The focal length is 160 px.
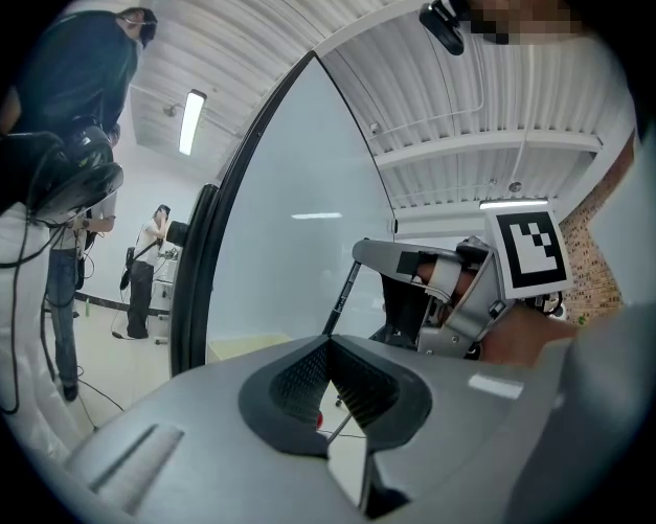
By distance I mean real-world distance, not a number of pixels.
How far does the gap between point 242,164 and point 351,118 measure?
0.55m

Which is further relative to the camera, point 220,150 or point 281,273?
point 220,150

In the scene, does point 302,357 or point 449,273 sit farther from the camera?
point 449,273

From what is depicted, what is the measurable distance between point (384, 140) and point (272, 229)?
7.291 ft

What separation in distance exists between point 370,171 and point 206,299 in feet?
2.53

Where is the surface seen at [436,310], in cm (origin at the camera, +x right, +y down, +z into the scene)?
(10.2, 4.5, 12.8)

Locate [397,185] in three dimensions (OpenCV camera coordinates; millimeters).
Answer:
(1227, -1359, 2519)

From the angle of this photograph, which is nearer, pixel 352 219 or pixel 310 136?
pixel 310 136

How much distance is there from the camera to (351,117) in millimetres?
471

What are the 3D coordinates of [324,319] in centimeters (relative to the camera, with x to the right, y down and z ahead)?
(-0.7, 13.6, 35.9)

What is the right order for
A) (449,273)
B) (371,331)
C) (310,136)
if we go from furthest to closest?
(371,331), (310,136), (449,273)

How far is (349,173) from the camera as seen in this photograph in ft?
1.53

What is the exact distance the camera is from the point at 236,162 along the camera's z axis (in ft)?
0.55

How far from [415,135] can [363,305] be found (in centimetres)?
212.7

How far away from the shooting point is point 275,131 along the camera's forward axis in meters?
0.21

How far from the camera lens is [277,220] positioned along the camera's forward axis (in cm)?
23.7

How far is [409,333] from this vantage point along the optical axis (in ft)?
0.48

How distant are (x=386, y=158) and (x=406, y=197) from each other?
1197 mm

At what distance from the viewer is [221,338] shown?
0.524 feet

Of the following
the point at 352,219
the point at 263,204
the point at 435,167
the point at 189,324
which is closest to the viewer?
the point at 189,324

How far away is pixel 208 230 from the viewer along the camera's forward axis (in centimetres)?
14.5

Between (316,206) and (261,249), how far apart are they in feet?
0.54

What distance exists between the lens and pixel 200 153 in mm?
1834
